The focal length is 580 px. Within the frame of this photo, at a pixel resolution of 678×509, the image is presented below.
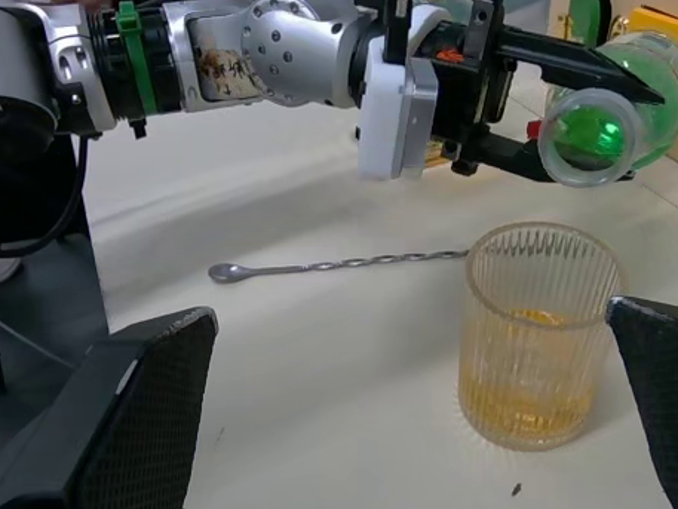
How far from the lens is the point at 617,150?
9.72 inches

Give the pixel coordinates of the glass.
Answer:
(534, 353)

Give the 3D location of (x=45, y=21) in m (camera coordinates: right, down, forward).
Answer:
(-0.154, -0.122, 0.312)

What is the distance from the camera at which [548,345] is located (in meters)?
0.24

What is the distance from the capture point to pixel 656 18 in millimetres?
419

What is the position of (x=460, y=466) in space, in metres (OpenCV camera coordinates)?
(0.060, 0.105, 0.282)

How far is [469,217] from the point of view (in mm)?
426

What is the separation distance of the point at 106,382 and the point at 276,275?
1.079 ft

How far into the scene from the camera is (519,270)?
28.1 centimetres

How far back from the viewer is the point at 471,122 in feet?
0.96

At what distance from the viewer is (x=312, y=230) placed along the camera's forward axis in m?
0.43

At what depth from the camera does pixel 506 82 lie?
311mm

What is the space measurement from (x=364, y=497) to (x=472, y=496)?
0.05 meters

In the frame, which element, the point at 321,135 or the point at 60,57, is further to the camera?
the point at 321,135

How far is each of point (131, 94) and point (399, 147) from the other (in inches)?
6.57

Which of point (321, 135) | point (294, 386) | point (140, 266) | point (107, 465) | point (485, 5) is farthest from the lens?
point (321, 135)

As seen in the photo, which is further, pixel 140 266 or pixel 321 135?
pixel 321 135

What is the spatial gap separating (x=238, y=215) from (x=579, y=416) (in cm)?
28.5
